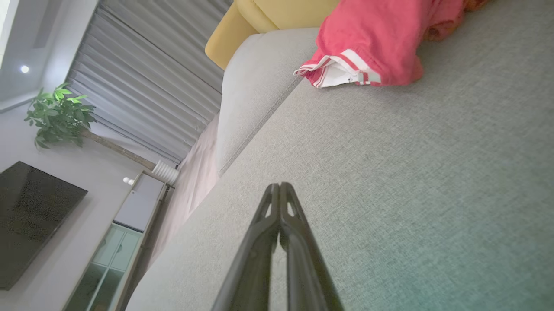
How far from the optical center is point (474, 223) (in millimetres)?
111

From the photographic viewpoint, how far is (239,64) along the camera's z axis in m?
1.356

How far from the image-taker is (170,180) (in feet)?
10.547

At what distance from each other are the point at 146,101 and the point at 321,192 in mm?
3993

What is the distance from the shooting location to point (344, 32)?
221 millimetres

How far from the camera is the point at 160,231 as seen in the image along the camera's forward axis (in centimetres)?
243.3

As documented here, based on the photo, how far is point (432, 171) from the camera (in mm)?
137

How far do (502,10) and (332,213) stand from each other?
20.7cm

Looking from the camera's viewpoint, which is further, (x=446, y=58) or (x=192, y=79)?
(x=192, y=79)

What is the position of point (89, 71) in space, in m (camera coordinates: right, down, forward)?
(-2.744, -1.495, 3.006)

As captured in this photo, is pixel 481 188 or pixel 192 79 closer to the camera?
pixel 481 188

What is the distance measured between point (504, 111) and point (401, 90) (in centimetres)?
7.8

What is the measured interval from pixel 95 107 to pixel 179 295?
420.1cm

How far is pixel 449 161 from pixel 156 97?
4003mm

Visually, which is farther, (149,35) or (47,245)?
(149,35)

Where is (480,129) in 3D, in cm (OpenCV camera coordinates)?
(12.6, -2.7, 12.7)

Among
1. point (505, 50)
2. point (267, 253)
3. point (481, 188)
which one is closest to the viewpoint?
point (267, 253)

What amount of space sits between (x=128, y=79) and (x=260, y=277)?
13.422 feet

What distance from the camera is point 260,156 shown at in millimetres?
334

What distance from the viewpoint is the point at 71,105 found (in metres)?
2.612

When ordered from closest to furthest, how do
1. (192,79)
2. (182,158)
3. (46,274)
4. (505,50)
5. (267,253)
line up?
(267,253), (505,50), (46,274), (192,79), (182,158)

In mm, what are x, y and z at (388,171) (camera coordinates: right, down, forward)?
(83, -1, 158)

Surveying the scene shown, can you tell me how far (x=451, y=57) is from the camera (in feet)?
0.544
